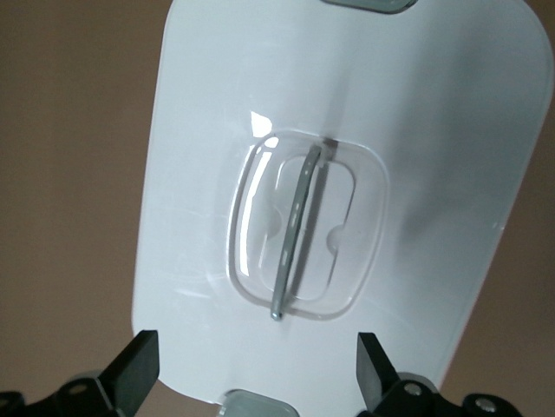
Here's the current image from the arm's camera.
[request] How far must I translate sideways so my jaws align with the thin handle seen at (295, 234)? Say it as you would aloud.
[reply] twenty millimetres to the right
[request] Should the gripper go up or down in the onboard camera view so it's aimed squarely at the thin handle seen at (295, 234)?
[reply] up
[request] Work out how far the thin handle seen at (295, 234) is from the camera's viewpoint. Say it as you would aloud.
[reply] two hundred twenty-one millimetres
